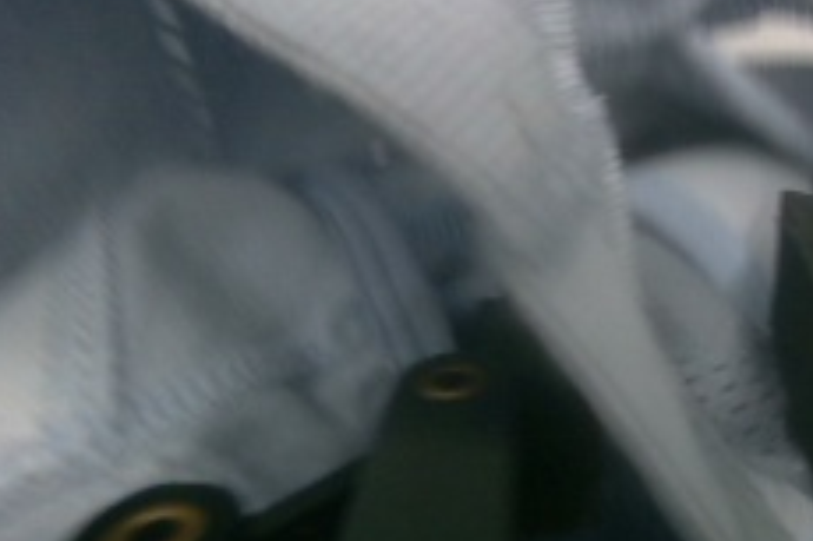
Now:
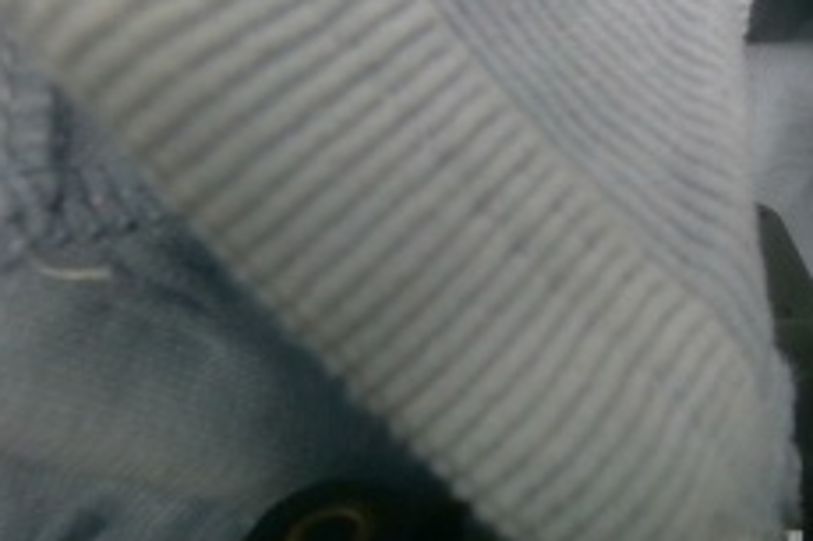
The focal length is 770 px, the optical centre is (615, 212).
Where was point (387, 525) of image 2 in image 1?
on the gripper
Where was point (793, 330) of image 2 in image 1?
on the gripper
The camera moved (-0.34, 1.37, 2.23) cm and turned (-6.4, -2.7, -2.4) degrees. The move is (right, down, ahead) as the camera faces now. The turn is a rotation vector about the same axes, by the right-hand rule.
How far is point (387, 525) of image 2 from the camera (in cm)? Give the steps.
In image 1: it moves with the camera, so can't triangulate
Depth ≈ 6.0 cm
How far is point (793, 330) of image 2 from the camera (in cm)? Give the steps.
In image 1: it moves with the camera, so can't triangulate
Depth ≈ 8.1 cm
